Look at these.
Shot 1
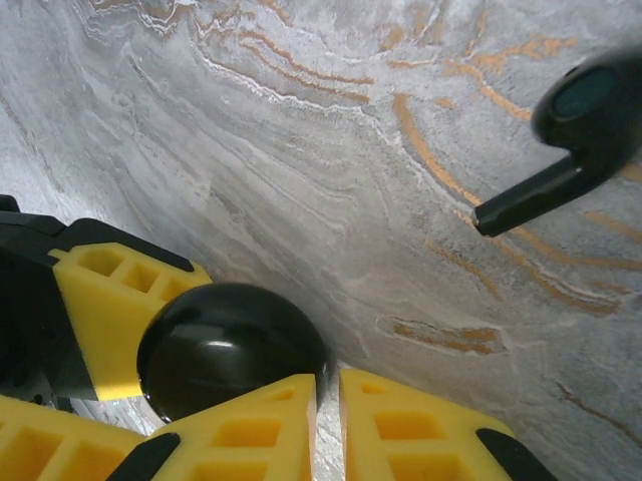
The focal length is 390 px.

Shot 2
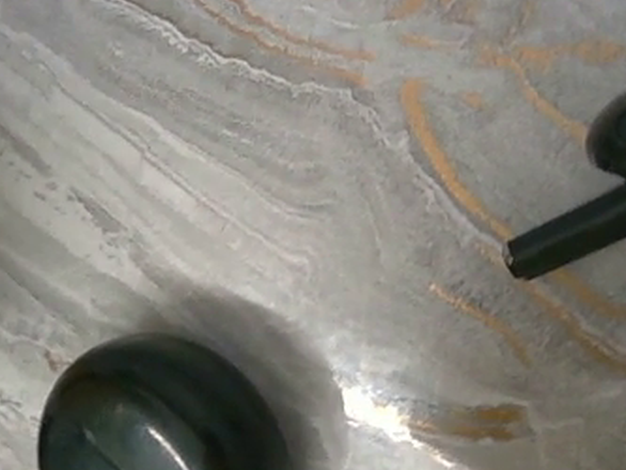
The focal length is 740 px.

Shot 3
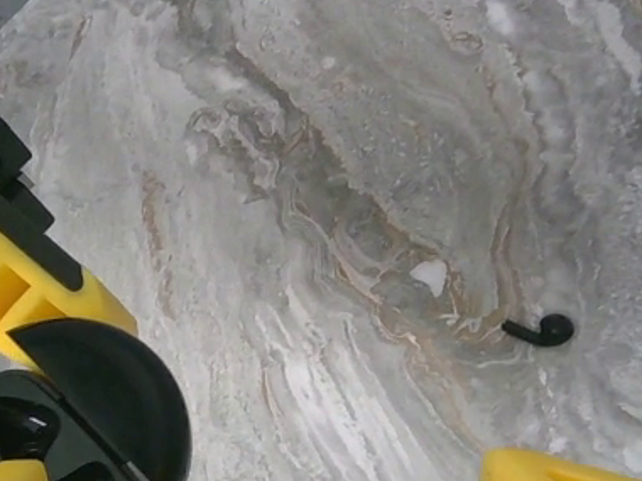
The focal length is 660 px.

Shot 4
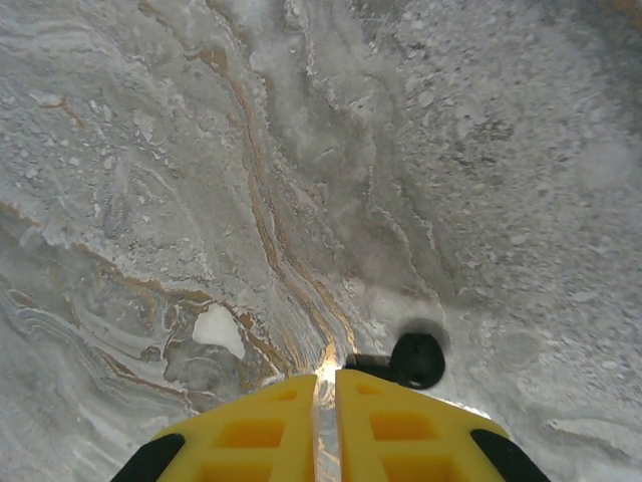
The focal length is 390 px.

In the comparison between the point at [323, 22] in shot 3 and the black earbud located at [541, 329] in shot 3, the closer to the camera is the black earbud located at [541, 329] in shot 3.
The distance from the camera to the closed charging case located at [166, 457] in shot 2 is 11.3 cm.
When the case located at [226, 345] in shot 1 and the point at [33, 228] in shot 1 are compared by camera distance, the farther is the point at [33, 228] in shot 1.
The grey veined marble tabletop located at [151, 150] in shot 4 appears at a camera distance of 13.4 cm.
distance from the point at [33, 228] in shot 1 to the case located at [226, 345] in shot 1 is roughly 6.9 cm
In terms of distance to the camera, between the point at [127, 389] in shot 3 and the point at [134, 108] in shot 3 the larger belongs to the point at [134, 108] in shot 3.
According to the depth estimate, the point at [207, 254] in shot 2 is 12.8 cm from the camera.
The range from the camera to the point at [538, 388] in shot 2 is 10.3 cm.
